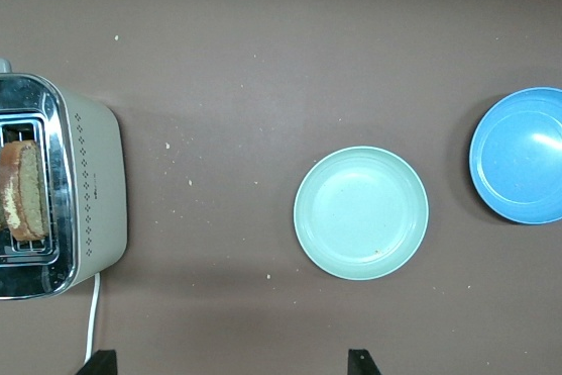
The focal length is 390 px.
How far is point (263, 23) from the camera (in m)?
0.576
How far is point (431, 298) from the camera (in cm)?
60.6
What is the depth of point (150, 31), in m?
0.578
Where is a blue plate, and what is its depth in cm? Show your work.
Location: (523, 159)
Opposite edges: (523, 90), (523, 222)
Size in the image = 222 - 90 = 132 px
True size ~ 19.3 cm
Depth = focal length * true size / size in the image = 390 * 19.3 / 132 = 57.0 cm
